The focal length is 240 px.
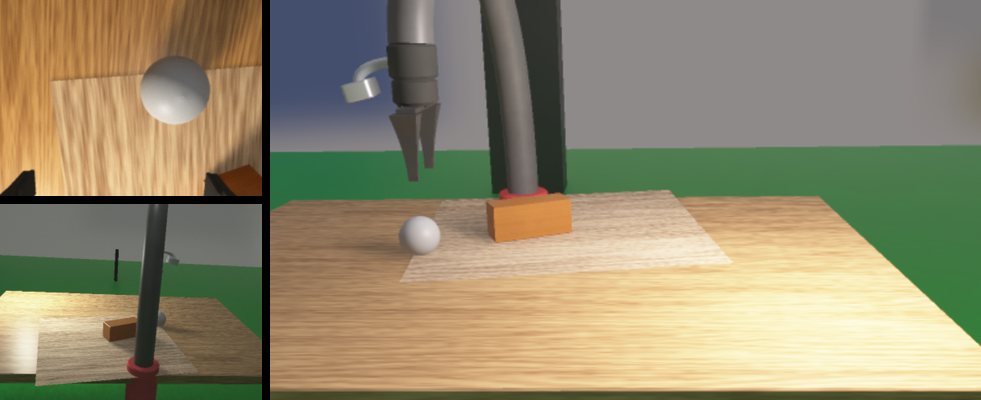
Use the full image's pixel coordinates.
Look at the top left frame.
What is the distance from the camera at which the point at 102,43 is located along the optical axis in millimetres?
221

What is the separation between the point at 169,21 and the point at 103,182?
17.3 cm

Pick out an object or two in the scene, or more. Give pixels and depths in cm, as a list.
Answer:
- ball (175, 89): 17.5 cm

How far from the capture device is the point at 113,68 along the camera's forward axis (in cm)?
22.6

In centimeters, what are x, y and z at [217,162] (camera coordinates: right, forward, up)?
(8.9, 25.3, -6.6)

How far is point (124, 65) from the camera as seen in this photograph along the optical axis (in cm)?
22.6

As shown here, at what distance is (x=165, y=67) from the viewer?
0.182 m

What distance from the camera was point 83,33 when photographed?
0.715 feet

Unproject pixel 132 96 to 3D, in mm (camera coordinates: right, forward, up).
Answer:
(2, 233, 1)

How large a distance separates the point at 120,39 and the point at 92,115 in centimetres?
7.7

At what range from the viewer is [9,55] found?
22.0 cm

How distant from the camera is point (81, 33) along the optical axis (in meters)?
0.218

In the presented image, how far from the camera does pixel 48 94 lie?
0.230 metres
